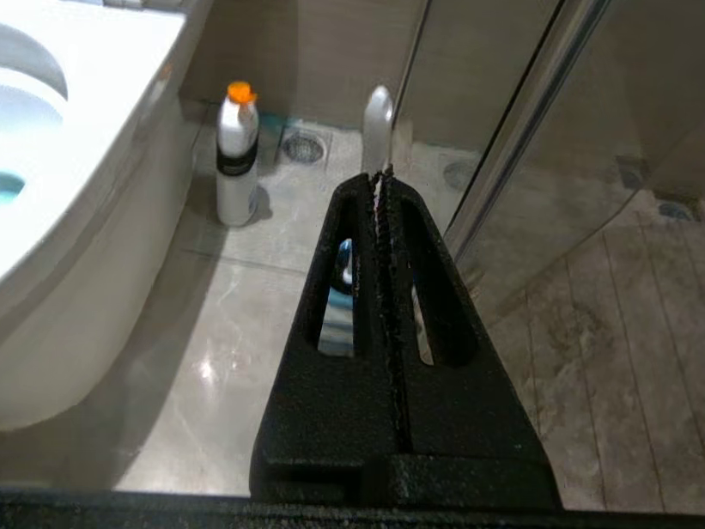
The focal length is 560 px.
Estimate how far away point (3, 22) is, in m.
0.566
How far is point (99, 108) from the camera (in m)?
0.511
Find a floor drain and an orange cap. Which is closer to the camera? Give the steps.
Floor drain: at (303, 148), depth ≈ 108.2 cm
Orange cap: at (242, 96), depth ≈ 74.4 cm
Comparison: 74.4 < 108.2
Closer: orange cap
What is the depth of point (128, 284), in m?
0.763
